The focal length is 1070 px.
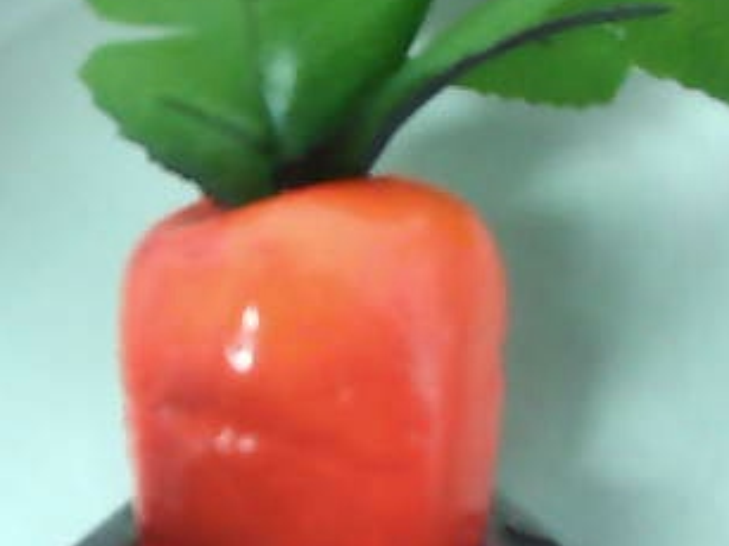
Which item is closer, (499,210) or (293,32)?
(293,32)

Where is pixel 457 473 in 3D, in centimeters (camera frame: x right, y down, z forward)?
(0.9, 2.0, 10.5)

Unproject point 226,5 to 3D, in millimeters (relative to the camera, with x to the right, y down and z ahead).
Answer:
(-15, -30, 119)

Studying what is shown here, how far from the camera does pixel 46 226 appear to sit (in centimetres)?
16.3

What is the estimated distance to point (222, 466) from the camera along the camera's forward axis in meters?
0.098

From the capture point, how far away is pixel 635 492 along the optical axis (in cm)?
14.3

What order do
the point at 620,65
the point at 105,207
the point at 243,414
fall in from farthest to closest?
the point at 105,207 → the point at 620,65 → the point at 243,414

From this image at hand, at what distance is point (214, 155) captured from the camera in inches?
4.39

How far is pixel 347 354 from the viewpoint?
0.097m

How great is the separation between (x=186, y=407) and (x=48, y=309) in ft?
0.225

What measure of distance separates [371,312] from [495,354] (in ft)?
0.061

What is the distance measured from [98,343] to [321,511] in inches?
2.80

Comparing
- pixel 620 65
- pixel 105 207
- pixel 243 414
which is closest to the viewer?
pixel 243 414

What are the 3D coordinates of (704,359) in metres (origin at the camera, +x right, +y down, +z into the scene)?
(0.045, 0.012, 0.145)

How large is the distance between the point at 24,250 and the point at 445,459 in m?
0.087

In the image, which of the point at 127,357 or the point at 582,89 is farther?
the point at 582,89

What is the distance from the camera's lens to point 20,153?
0.166m

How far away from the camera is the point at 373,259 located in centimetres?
10.0

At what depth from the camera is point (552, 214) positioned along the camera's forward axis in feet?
0.500

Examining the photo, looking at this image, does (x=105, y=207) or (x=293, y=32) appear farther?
(x=105, y=207)

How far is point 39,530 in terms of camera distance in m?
0.153

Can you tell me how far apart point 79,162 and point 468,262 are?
0.082 metres
